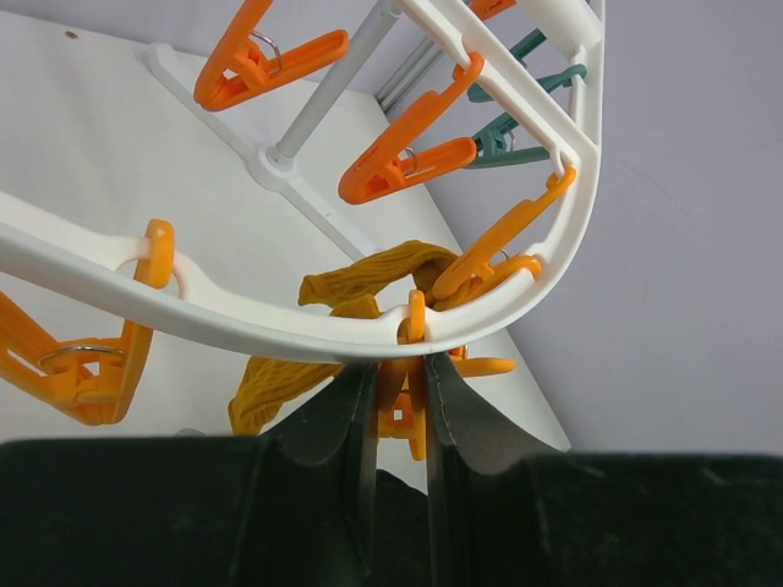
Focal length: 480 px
Straight-line distance, gripper fingertips to the mustard sock near column 356, row 281, in cm? Roughly is fine. 5
What is the current distance between the fingertips and the orange clothespin near column 401, row 422, in cm? Roughly is fine. 2
